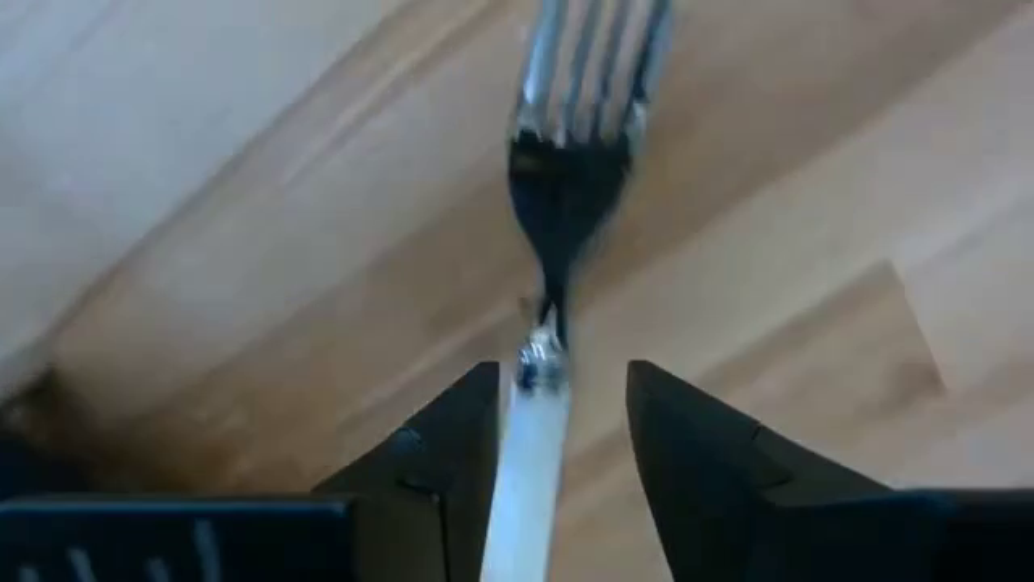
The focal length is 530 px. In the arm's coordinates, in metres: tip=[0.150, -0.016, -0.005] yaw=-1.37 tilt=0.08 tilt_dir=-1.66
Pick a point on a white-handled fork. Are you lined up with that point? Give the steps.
White-handled fork: at (525, 461)
Where the gripper would land: (565, 376)
Error right in the image ≈ -0.009 m
Error up in the image ≈ -0.022 m
Image right, in the arm's axes = (cos(yaw), sin(yaw)) = (cos(-1.37), sin(-1.37)) = (0.199, -0.980)
Image up, in the arm's axes = (-sin(yaw), cos(yaw)) = (0.980, 0.199)
Move = error right × image right + error up × image up = -0.009 × (0.199, -0.980) + (-0.022) × (0.980, 0.199) = (-0.023, 0.004) m
Goal = tip + move = (0.150, -0.016) + (-0.023, 0.004) = (0.127, -0.012) m
Distance to move = √((-0.023)² + 0.004²) = 0.023 m
Lined up (within 0.02 m)? 0.023 ≥ 0.02, so no
